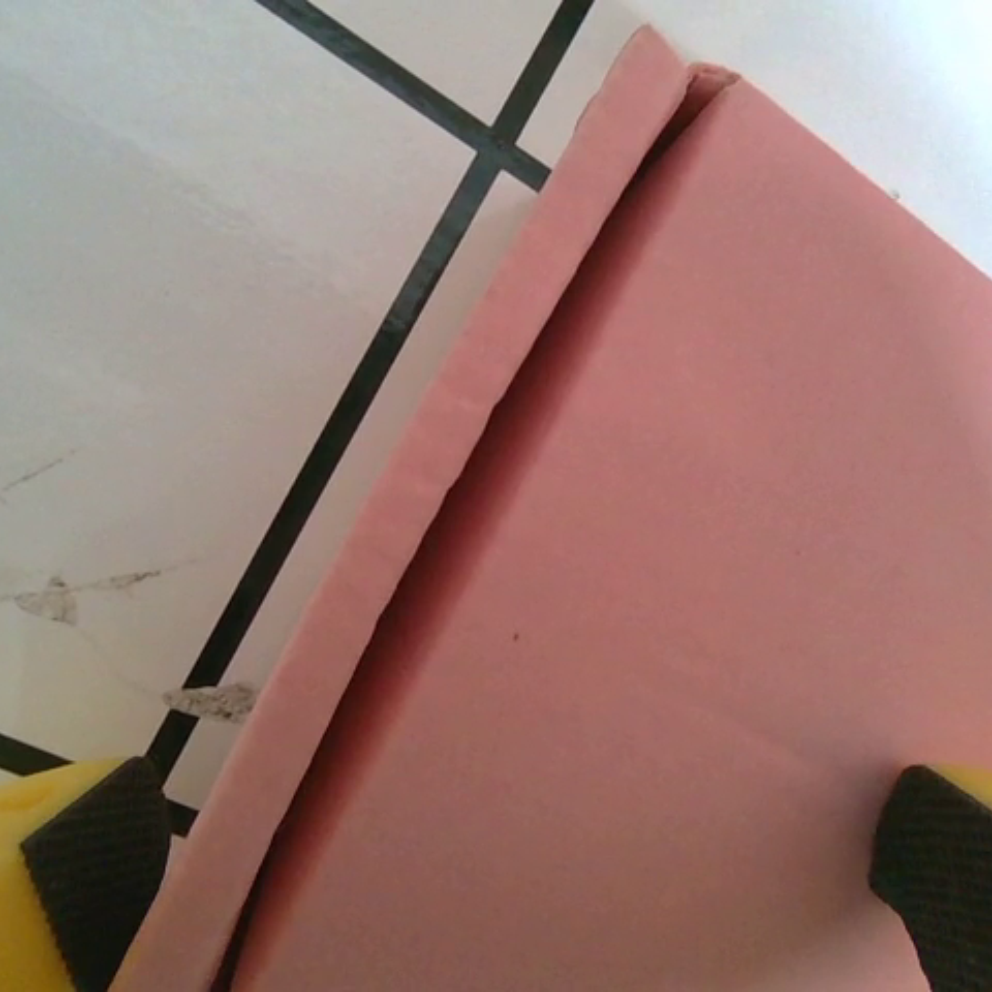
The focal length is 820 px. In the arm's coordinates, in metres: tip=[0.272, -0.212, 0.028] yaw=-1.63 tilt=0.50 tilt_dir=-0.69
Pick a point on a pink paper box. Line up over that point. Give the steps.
Pink paper box: pixel (798, 521)
Spot straight below the gripper: (525, 792)
Error right in the picture: about 0.038 m
Error up in the picture: about 0.031 m
Picture right, in the arm's axes = (cos(yaw), sin(yaw)) = (cos(-1.63), sin(-1.63)) = (-0.059, -0.998)
Picture up, in the arm's axes = (-sin(yaw), cos(yaw)) = (0.998, -0.059)
Move = error right * picture right + error up * picture up = 0.038 * (-0.059, -0.998) + 0.031 * (0.998, -0.059) = (0.029, -0.040) m
Target = tip + move = (0.272, -0.212) + (0.029, -0.040) = (0.301, -0.252) m
Length of the move = sqrt(0.029^2 + (-0.040)^2) = 0.049 m
Lined up before moving (within 0.02 m)? 0.049 >= 0.02, so no
